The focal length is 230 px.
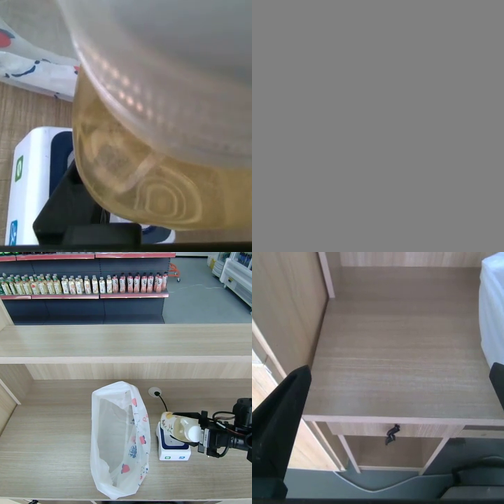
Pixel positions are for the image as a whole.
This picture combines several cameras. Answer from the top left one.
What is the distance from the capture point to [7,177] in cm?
18.2

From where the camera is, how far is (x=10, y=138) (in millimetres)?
194

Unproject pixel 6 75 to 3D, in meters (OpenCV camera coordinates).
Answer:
(-0.098, -0.043, 0.204)

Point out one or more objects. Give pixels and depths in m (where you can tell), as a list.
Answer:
- bottle (197,154)
- scanner (33,175): 0.140 m

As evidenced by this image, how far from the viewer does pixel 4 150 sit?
0.619 ft

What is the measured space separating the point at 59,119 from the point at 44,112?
0.046 feet

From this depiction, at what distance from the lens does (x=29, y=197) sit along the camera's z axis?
5.32 inches

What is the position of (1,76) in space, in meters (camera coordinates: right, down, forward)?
(-0.103, -0.041, 0.205)

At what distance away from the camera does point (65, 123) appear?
22.6 cm

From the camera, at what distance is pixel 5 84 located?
210 millimetres

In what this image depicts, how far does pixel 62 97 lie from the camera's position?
230mm

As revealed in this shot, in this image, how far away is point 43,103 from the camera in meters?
0.223
